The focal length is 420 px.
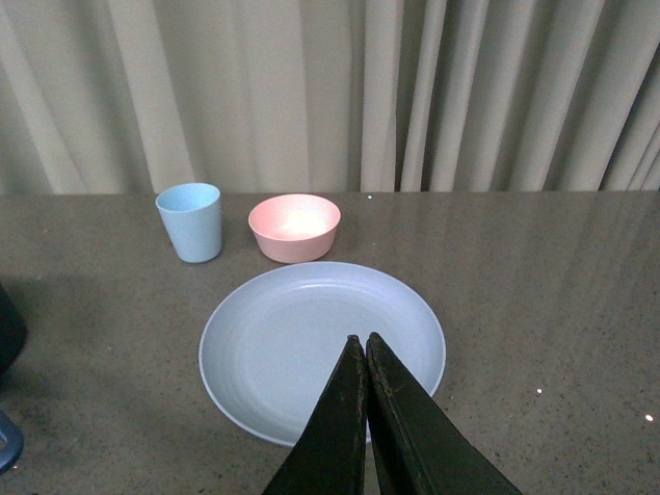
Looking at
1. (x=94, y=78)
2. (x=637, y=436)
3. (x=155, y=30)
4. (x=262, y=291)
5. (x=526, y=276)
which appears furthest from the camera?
(x=94, y=78)

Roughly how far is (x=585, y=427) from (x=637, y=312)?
191mm

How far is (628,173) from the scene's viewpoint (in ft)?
2.200

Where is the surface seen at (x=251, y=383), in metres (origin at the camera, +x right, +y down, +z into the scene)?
(-0.070, 0.120, 0.364)

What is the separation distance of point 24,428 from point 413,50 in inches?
24.28

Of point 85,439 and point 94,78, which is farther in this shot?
point 94,78

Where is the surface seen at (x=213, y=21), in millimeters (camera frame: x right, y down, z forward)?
(-159, -310, 566)

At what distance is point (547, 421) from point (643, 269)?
1.004ft

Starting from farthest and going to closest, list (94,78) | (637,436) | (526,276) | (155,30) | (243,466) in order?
(94,78) → (155,30) → (526,276) → (637,436) → (243,466)

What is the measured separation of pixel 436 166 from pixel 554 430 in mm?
449

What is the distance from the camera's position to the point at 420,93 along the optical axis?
1.975ft

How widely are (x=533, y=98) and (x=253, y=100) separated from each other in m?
0.431

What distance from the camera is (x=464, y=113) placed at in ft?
2.014

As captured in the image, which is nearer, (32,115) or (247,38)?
(247,38)

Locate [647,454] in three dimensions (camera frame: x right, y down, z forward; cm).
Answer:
(24.4, 16.0, 31.4)

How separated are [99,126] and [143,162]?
84 millimetres

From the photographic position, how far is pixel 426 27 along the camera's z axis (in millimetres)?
553

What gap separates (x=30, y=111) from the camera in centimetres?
61.7

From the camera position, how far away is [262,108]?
61.2 centimetres

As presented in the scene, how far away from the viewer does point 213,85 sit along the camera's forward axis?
0.619 metres

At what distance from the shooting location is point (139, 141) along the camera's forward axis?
26.37 inches

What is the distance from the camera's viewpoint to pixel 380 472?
0.280ft

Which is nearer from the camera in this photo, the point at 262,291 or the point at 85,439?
the point at 85,439
